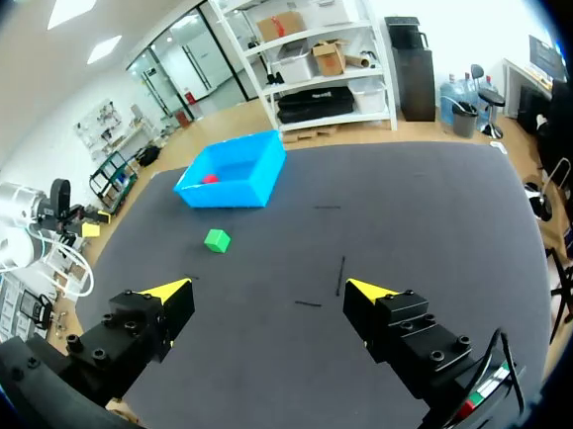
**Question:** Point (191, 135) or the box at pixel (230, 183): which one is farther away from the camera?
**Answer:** point (191, 135)

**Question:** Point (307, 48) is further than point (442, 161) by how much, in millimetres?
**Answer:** 993

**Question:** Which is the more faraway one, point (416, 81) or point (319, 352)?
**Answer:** point (416, 81)

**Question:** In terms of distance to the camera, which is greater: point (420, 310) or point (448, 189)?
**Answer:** point (448, 189)

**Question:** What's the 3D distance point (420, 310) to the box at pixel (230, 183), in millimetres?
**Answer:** 350

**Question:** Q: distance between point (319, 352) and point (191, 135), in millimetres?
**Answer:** 3946

